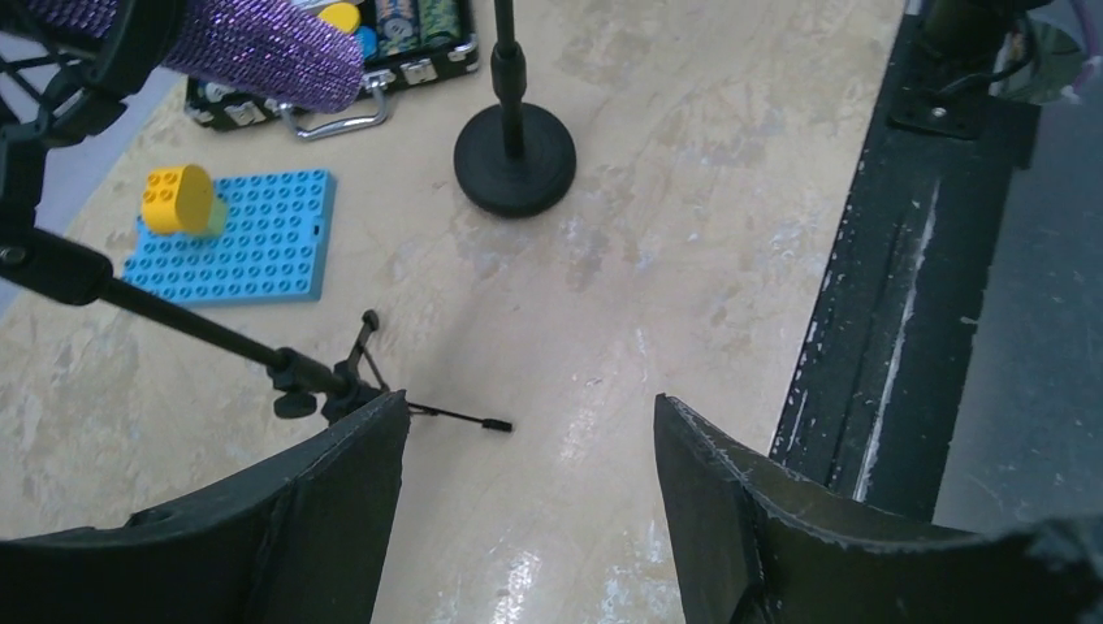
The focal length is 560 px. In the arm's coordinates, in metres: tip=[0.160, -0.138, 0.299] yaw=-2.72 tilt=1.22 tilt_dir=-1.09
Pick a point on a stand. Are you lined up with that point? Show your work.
Stand: pixel (515, 159)
Where the gripper would land, going straight down: (607, 490)
Gap right in the image: about -0.070 m
Gap up in the image: about 0.275 m
Image right, in the arm's axes = (cos(yaw), sin(yaw)) = (cos(-2.72), sin(-2.72)) = (-0.912, -0.409)
Image up, in the arm's axes = (-sin(yaw), cos(yaw)) = (0.409, -0.912)
Move = gap right * image right + gap up * image up = -0.070 * (-0.912, -0.409) + 0.275 * (0.409, -0.912) = (0.176, -0.222) m
Goal = tip + move = (0.160, -0.138) + (0.176, -0.222) = (0.336, -0.360) m
Distance to move = sqrt(0.176^2 + (-0.222)^2) = 0.283 m
Lined up (within 0.02 m)? 0.283 >= 0.02, so no
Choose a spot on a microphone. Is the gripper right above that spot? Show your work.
Microphone: pixel (254, 46)
Where the gripper would land, going straight down: (607, 490)
Gap right in the image: about -0.098 m
Gap up in the image: about 0.127 m
Image right, in the arm's axes = (cos(yaw), sin(yaw)) = (cos(-2.72), sin(-2.72)) = (-0.912, -0.409)
Image up, in the arm's axes = (-sin(yaw), cos(yaw)) = (0.409, -0.912)
Move = gap right * image right + gap up * image up = -0.098 * (-0.912, -0.409) + 0.127 * (0.409, -0.912) = (0.141, -0.076) m
Goal = tip + move = (0.160, -0.138) + (0.141, -0.076) = (0.301, -0.214) m
Distance to move = sqrt(0.141^2 + (-0.076)^2) = 0.160 m
Lined up (within 0.02 m)? 0.160 >= 0.02, so no
